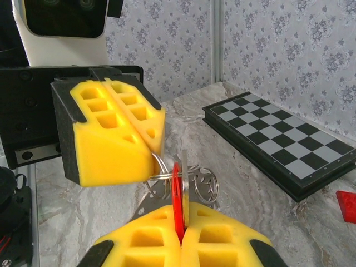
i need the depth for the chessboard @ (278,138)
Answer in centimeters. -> 51.1 cm, roughly.
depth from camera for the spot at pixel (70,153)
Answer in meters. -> Looks like 0.108 m.
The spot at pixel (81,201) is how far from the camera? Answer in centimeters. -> About 47.5 cm.
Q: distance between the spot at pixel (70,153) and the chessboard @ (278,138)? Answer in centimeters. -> Looks like 49.6 cm.
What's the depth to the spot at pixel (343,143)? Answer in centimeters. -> Depth: 47.3 cm.
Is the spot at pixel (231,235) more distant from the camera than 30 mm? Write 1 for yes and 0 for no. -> 1
